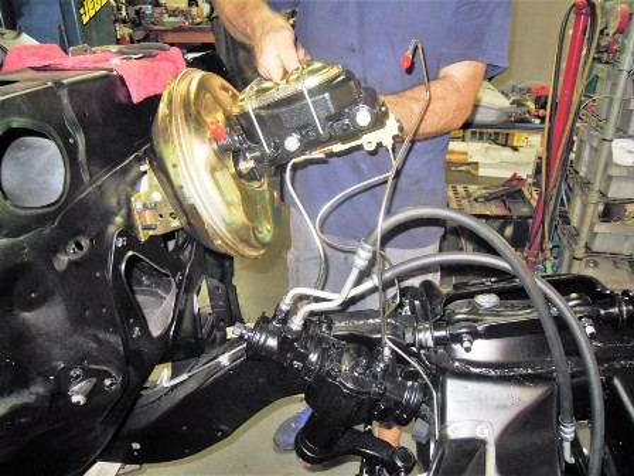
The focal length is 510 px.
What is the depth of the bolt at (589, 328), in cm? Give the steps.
Opposite edges: (584, 317), (593, 336)
Actual size ≈ 3.2 cm
Size in the image = √((593 - 584)² + (336 - 317)²) = 21 px
Depth = focal length · actual size / size in the image = 510 · 3.2 / 21 = 77.7 cm
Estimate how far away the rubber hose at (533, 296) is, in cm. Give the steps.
Opposite edges: (385, 219), (572, 419)
Actual size ≈ 40.4 cm
Size in the image = √((572 - 385)² + (419 - 219)²) = 274 px
Depth = focal length · actual size / size in the image = 510 · 40.4 / 274 = 75.2 cm
